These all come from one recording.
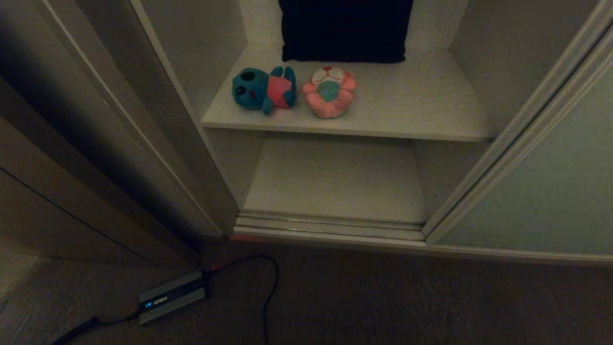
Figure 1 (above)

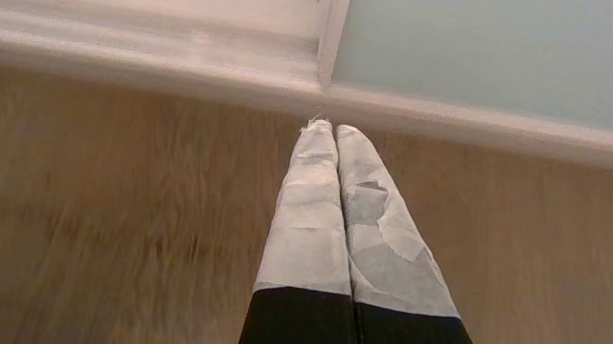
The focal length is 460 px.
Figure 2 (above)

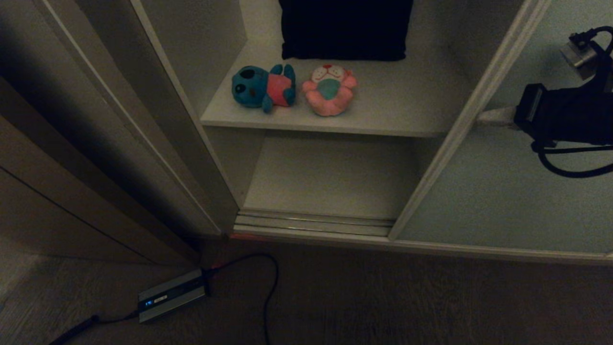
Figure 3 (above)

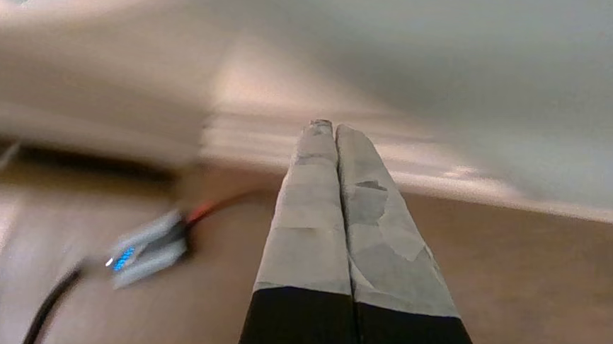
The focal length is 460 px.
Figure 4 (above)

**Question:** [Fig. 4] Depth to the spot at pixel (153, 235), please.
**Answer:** approx. 1068 mm

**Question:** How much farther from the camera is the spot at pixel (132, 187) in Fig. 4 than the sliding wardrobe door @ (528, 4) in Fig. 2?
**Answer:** 443 mm

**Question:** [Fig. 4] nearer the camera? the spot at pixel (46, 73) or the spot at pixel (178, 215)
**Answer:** the spot at pixel (46, 73)

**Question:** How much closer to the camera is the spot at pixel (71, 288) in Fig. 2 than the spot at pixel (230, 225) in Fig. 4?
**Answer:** 336 mm

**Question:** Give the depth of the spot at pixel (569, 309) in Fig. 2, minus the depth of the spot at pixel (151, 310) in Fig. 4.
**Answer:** -347 mm

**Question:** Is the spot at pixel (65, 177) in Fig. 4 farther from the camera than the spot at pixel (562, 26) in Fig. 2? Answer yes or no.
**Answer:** yes

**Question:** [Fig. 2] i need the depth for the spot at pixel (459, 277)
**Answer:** approx. 757 mm

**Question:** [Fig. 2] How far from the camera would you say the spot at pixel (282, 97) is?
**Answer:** approx. 802 mm

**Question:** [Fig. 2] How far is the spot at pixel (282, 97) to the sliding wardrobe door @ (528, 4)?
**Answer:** approx. 405 mm

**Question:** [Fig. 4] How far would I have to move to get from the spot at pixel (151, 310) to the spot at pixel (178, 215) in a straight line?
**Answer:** approx. 244 mm

